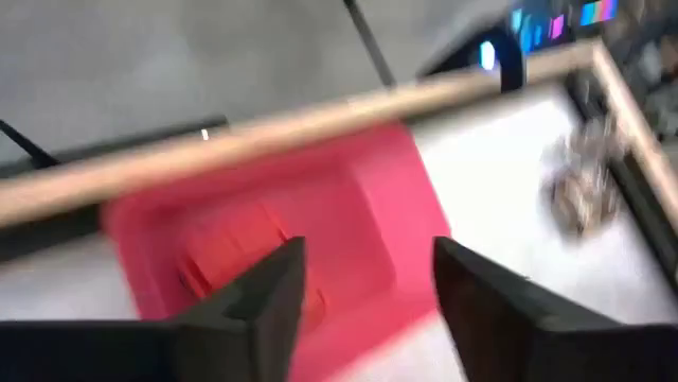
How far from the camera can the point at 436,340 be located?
28.4 centimetres

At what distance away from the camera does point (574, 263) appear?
38.7cm

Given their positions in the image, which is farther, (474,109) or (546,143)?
(546,143)

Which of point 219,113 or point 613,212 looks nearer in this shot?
point 613,212

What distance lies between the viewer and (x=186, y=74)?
116.0 cm

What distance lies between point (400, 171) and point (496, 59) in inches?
9.78

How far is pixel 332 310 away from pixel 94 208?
16.5 cm

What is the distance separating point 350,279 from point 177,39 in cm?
123.8

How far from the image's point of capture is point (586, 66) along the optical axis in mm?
494

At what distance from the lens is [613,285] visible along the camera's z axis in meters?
0.41

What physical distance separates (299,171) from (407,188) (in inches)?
3.10

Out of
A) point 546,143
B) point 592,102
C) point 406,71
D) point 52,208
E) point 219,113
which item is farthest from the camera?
point 406,71

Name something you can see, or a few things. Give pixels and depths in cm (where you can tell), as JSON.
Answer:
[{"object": "wooden rail", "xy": [319, 122], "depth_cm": 27.9}, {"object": "red box", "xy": [235, 253]}]

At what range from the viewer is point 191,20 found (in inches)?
48.11

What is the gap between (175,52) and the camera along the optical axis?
116.5 centimetres

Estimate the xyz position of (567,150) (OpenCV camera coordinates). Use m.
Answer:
(0.287, -0.056, 0.432)

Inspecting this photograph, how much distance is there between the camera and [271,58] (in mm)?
1318

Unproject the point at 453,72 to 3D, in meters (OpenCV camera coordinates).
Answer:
(0.149, -0.160, 0.452)
